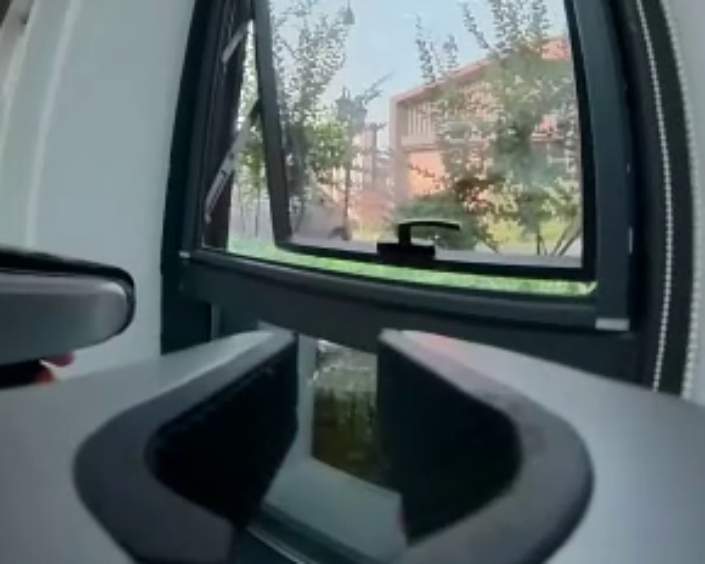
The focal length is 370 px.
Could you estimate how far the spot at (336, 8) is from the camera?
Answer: 0.590 m
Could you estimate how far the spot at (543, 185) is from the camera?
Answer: 0.536 m
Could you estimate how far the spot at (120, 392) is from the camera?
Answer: 0.067 m
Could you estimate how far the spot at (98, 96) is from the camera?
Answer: 0.478 m
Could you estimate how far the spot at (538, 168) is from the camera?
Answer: 0.530 m
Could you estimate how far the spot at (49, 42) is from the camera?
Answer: 0.923 m
